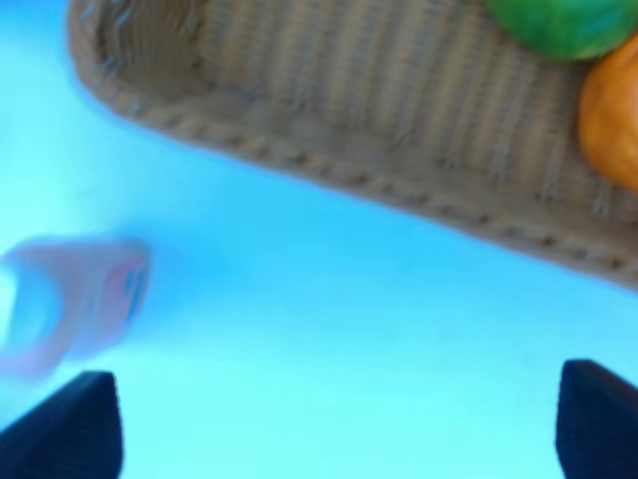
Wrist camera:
So how far away from us is the surface at (316,275) in this picture in mm? A rough figure will do.
Answer: 301
What's the distance to the surface at (73,369) from the camera position in mm? A rough figure will do.
Answer: 290
Given 700 mm, is the surface at (578,314) nearer the camera than that? Write 1 for yes and 0 for no.
Answer: 1
From where this photo was taken, how far away is the surface at (529,47) in mm? A rough figure will do.
Answer: 280
I want to know how far the surface at (316,275) is from the surface at (289,230). I need it in mm. A rough figure will do.
Answer: 27
Along the viewing direction, how far away is the surface at (392,451) in mm? A rough figure will do.
Answer: 303
